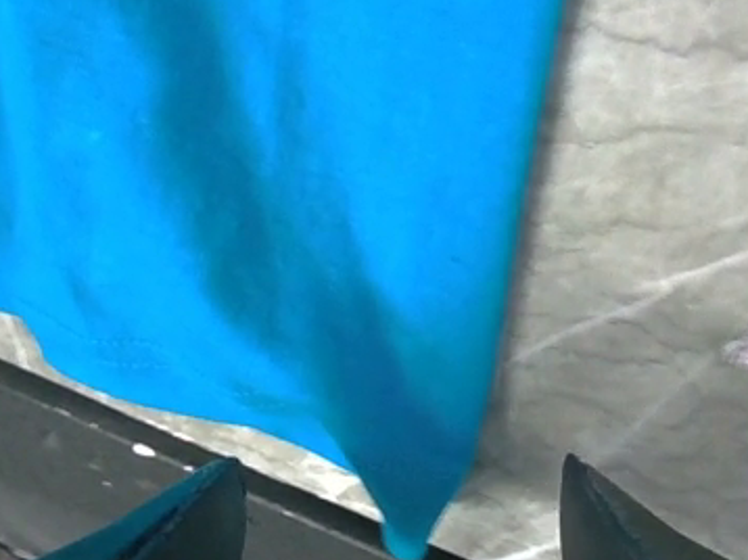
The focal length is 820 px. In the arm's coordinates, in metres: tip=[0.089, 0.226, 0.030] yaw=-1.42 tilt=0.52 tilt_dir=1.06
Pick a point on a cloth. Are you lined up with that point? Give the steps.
Cloth: at (199, 126)
Where the gripper would land: (420, 451)
Gap right in the picture ≈ -0.037 m
Gap up in the picture ≈ 0.058 m
Picture right, in the arm's axes = (cos(yaw), sin(yaw)) = (cos(-1.42), sin(-1.42)) = (0.150, -0.989)
Picture up, in the arm's axes = (-sin(yaw), cos(yaw)) = (0.989, 0.150)
Move = gap right × picture right + gap up × picture up = -0.037 × (0.150, -0.989) + 0.058 × (0.989, 0.150) = (0.052, 0.045) m
Goal = tip + move = (0.089, 0.226) + (0.052, 0.045) = (0.141, 0.271) m
Length of the move = √(0.052² + 0.045²) = 0.069 m
Lined up (within 0.02 m)? 0.069 ≥ 0.02, so no
